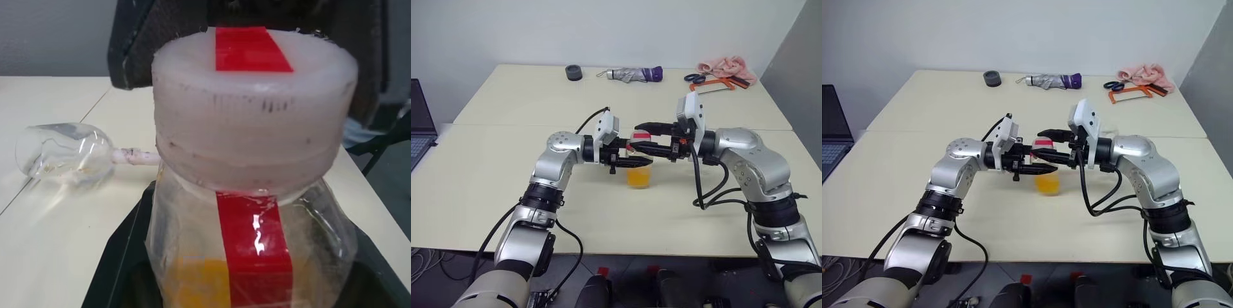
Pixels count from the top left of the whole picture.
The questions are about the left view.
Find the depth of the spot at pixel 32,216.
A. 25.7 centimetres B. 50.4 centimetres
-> A
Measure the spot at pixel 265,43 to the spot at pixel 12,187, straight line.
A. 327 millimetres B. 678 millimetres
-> A
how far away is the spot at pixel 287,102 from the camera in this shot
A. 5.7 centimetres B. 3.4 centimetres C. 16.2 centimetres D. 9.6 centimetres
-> A
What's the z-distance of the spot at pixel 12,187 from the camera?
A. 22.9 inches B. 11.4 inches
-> B
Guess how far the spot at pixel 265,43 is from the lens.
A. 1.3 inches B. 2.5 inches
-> B
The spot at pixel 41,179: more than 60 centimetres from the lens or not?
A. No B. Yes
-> A
